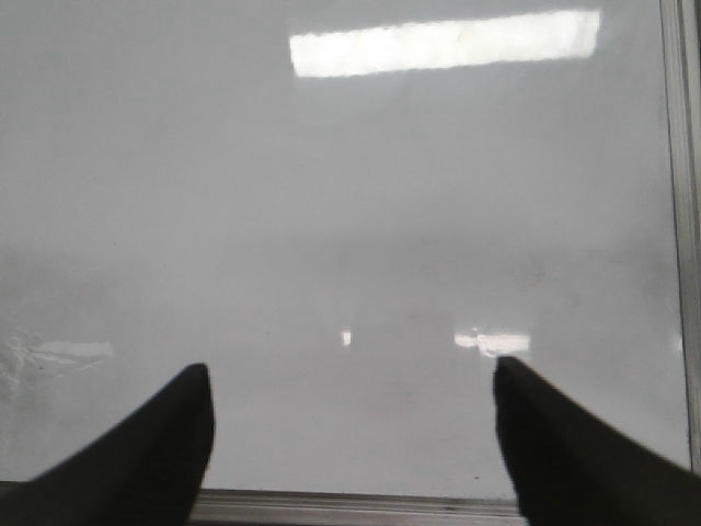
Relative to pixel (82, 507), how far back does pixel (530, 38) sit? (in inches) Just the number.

10.2

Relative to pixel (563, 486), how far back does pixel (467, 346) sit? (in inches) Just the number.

9.0

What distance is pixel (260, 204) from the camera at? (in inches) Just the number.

13.2

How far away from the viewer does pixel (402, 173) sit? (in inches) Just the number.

12.9

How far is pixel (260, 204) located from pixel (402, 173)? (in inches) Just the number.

3.6

